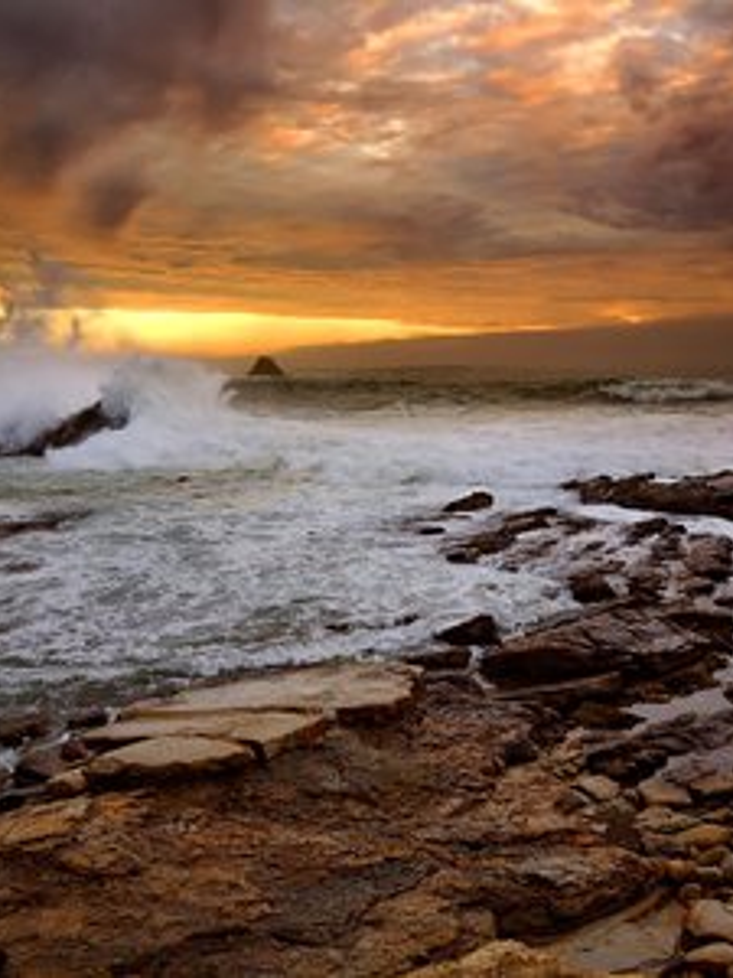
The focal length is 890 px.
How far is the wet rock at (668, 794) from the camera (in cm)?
531.1
